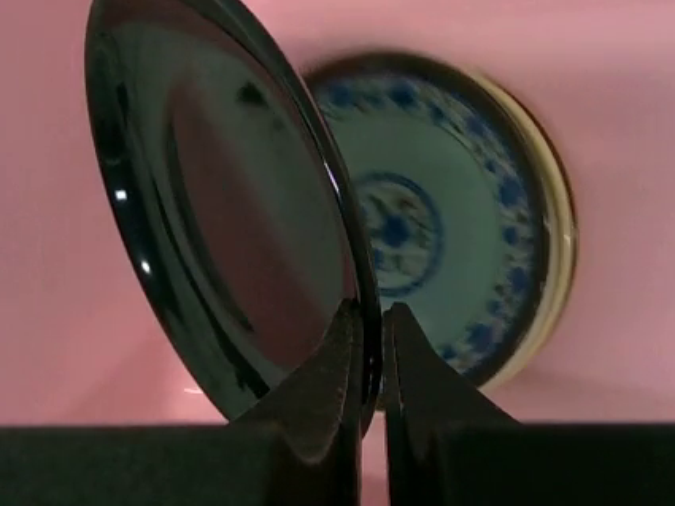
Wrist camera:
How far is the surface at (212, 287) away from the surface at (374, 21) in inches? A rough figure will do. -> 7
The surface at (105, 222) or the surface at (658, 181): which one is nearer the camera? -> surface at (658, 181)
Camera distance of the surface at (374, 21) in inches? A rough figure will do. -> 12
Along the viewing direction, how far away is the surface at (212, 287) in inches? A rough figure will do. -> 8
